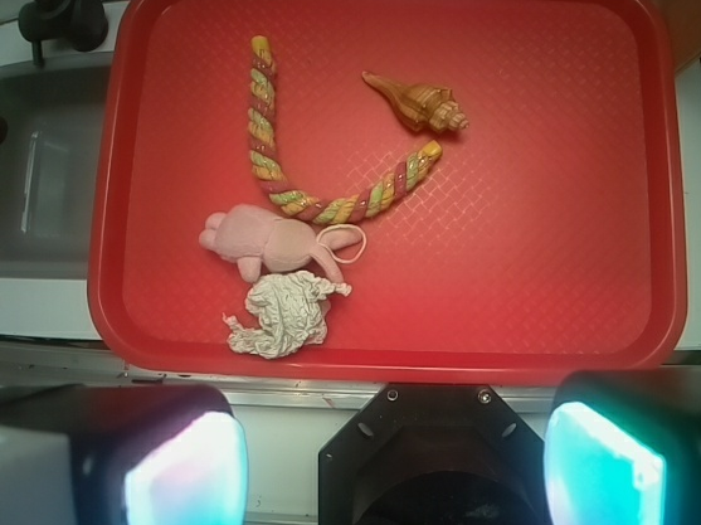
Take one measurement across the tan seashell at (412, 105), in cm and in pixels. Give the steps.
Actual size ≈ 3.1 cm
Endpoints: (408, 128), (417, 84)
Size in pixels = √((417 - 408)² + (128 - 84)²) = 45 px
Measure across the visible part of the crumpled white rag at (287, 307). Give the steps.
Actual size ≈ 5.0 cm
Endpoints: (280, 273), (297, 349)
Size in pixels = √((297 - 280)² + (349 - 273)²) = 78 px
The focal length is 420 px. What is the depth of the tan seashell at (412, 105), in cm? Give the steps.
Depth = focal length · actual size / size in pixels = 420 · 3.1 / 45 = 28.9 cm
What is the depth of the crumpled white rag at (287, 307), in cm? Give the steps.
Depth = focal length · actual size / size in pixels = 420 · 5.0 / 78 = 26.9 cm
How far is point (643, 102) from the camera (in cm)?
29.6
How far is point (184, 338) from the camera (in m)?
0.293
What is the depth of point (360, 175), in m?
0.296
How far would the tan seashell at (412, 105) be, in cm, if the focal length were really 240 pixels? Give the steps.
Depth = focal length · actual size / size in pixels = 240 · 3.1 / 45 = 16.5 cm
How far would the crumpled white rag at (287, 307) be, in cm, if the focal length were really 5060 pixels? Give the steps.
Depth = focal length · actual size / size in pixels = 5060 · 5.0 / 78 = 324.4 cm
